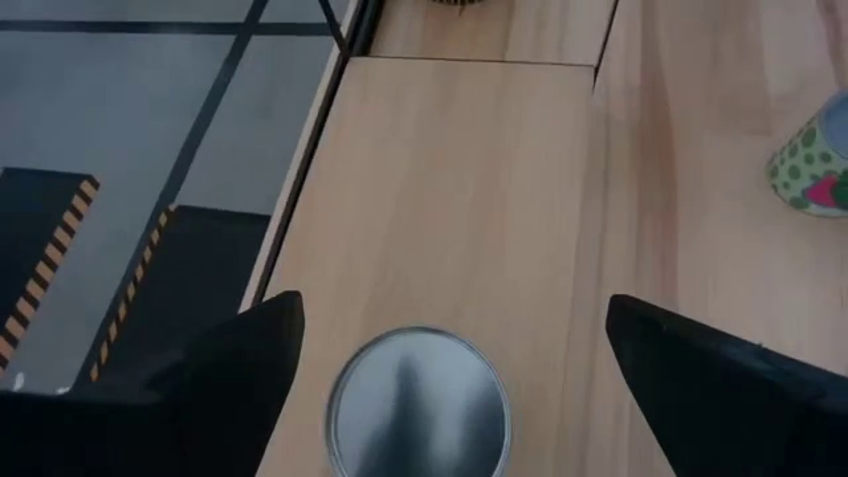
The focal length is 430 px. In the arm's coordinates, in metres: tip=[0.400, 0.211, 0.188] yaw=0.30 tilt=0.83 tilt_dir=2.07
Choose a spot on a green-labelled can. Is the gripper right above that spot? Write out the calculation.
Green-labelled can: at (808, 166)
Spot straight below the gripper: (485, 357)
Error right in the picture ≈ 0.201 m
Error up in the picture ≈ 0.130 m
Picture right, in the arm's axes = (cos(yaw), sin(yaw)) = (cos(0.30), sin(0.30)) = (0.955, 0.296)
Picture up, in the arm's axes = (-sin(yaw), cos(yaw)) = (-0.296, 0.955)
Move = error right × picture right + error up × picture up = 0.201 × (0.955, 0.296) + 0.130 × (-0.296, 0.955) = (0.153, 0.184) m
Goal = tip + move = (0.400, 0.211) + (0.153, 0.184) = (0.553, 0.395) m
Length of the move = √(0.153² + 0.184²) = 0.239 m
Lined up (within 0.02 m)? 0.239 ≥ 0.02, so no
